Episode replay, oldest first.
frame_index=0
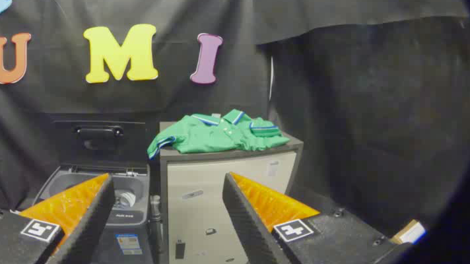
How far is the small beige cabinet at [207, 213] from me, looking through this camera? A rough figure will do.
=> about 65cm
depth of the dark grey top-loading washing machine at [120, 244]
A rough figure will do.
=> about 63cm
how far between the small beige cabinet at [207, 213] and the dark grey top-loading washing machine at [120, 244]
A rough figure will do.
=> about 38cm
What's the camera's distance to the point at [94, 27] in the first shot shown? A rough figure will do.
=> about 76cm
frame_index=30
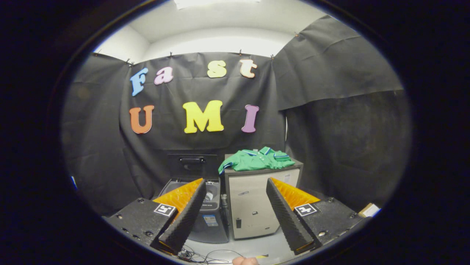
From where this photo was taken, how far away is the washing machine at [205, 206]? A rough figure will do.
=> about 60cm
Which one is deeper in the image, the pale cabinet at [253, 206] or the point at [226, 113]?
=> the point at [226, 113]
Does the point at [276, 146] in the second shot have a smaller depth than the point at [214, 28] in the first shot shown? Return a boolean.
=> false
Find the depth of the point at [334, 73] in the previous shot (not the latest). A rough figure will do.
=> about 80cm
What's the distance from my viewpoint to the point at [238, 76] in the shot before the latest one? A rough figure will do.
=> about 117cm
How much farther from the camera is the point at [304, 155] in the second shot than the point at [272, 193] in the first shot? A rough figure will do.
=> 78cm
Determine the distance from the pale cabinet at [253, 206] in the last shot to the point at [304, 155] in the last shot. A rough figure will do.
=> about 66cm
